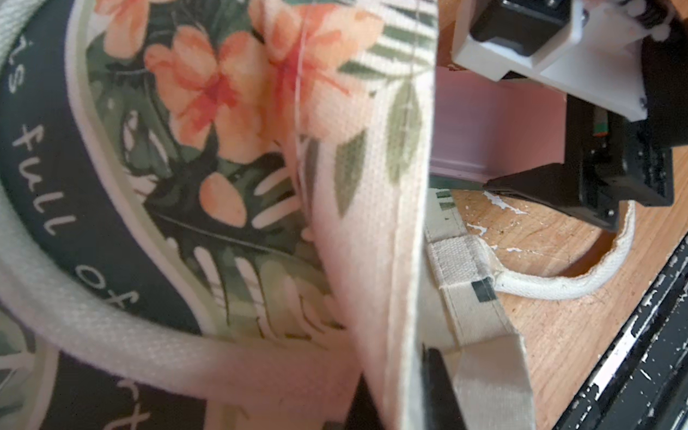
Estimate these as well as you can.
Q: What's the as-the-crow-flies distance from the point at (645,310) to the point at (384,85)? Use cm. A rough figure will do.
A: roughly 31 cm
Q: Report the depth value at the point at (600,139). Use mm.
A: The depth is 174 mm.
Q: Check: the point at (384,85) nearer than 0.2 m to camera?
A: yes
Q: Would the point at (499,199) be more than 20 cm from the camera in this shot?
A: yes
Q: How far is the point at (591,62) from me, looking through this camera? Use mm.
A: I'd estimate 140 mm.
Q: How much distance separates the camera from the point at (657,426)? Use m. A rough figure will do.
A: It's roughly 0.25 m from the lens.
